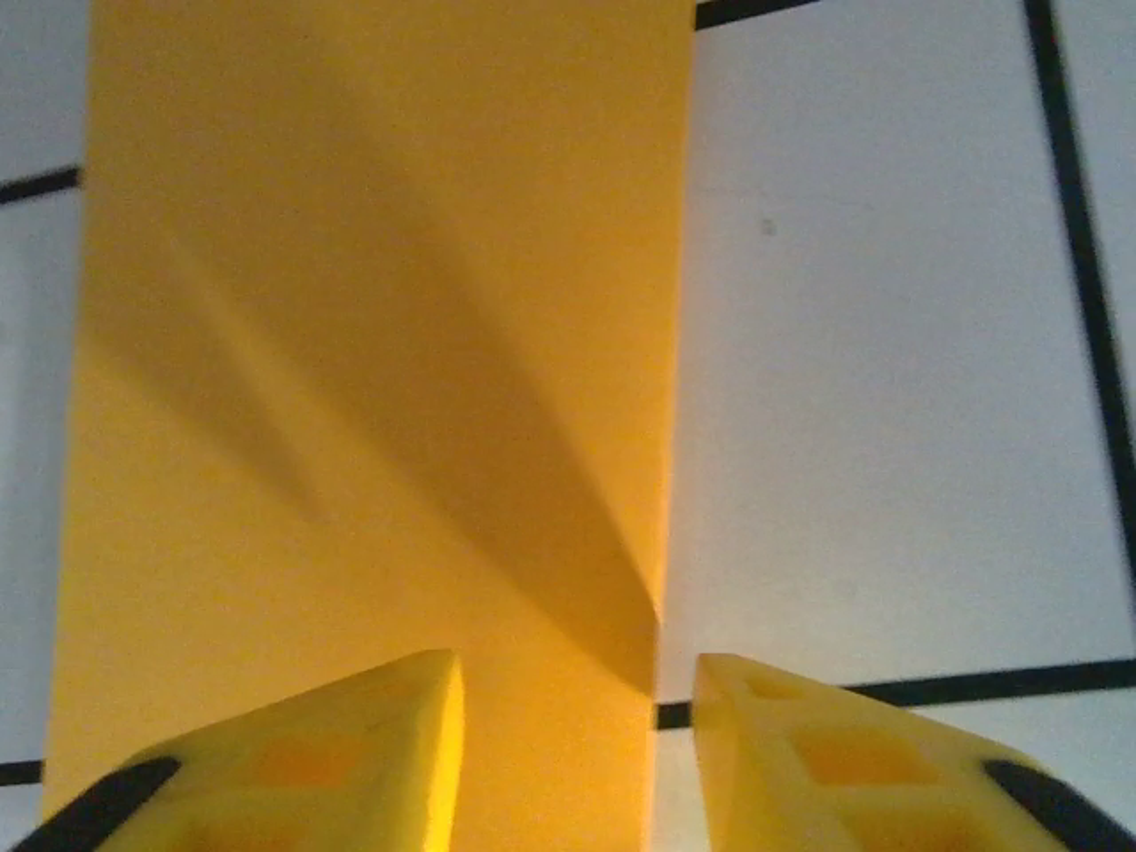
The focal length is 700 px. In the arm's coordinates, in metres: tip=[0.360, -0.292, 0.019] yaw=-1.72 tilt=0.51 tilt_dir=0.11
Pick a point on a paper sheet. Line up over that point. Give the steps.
Paper sheet: pixel (355, 355)
Where the gripper would land: (583, 665)
Offset right in the picture ≈ -0.036 m
Offset up in the picture ≈ 0.046 m
Picture right, in the arm's axes = (cos(yaw), sin(yaw)) = (cos(-1.72), sin(-1.72)) = (-0.149, -0.989)
Picture up, in the arm's axes = (-sin(yaw), cos(yaw)) = (0.989, -0.149)
Move = offset right × picture right + offset up × picture up = -0.036 × (-0.149, -0.989) + 0.046 × (0.989, -0.149) = (0.051, 0.029) m
Target = tip + move = (0.360, -0.292) + (0.051, 0.029) = (0.411, -0.263) m
Distance to move = √(0.051² + 0.029²) = 0.059 m
Lined up before the move (within 0.02 m)? 0.059 ≥ 0.02, so no
